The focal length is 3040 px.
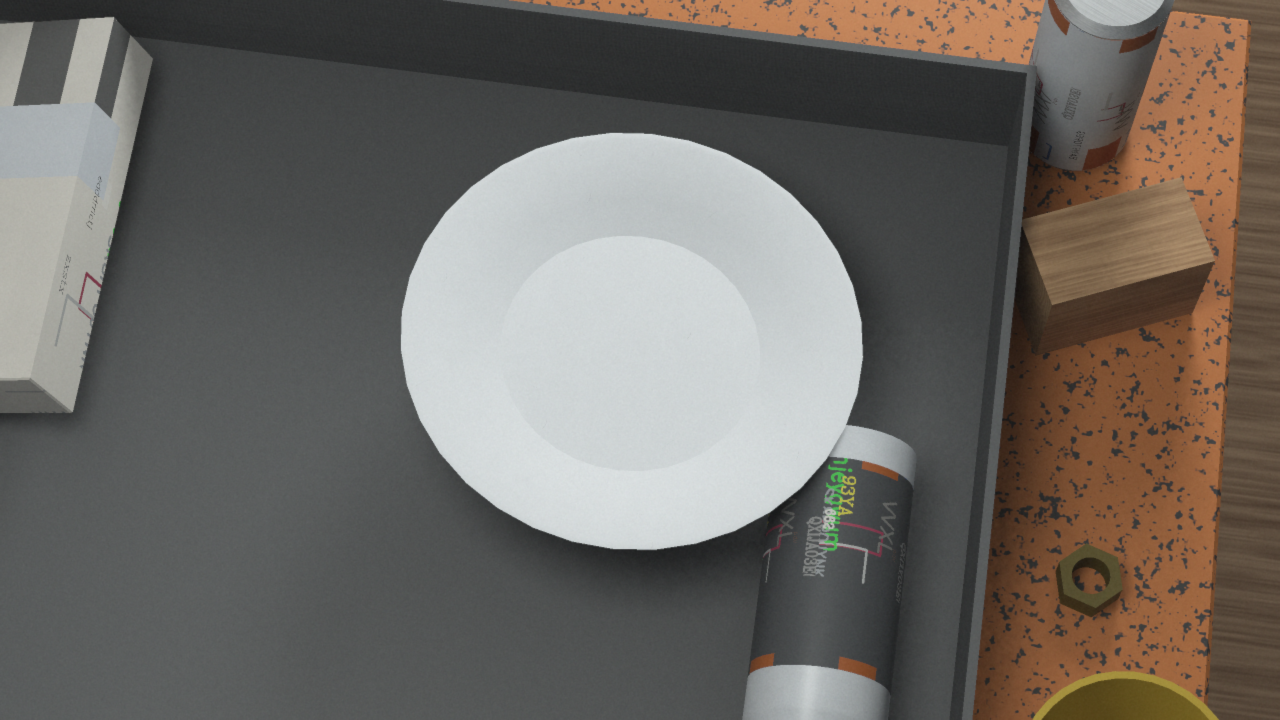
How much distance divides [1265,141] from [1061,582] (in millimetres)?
1186

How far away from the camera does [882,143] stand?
55.56 inches

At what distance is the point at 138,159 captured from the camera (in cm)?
140.6

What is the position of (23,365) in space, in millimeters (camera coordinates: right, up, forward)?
(-263, -2, 1297)

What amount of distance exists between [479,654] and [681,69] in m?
0.283

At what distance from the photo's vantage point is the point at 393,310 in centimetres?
137.7

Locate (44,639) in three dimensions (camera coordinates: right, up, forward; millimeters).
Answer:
(-258, -121, 1316)

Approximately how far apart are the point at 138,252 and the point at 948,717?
42.2cm

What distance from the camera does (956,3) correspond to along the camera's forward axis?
1443 millimetres

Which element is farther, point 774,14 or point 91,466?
point 774,14

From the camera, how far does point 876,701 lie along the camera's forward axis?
1.257m

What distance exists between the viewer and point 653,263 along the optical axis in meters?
1.337

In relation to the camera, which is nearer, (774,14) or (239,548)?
(239,548)

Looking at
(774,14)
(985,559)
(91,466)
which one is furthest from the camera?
(774,14)

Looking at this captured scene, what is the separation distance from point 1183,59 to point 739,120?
0.212m

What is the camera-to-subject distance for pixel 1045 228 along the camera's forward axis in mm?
1335

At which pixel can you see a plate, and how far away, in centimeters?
(631,341), 132.0 centimeters

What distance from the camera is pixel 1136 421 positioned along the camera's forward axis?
1361 millimetres
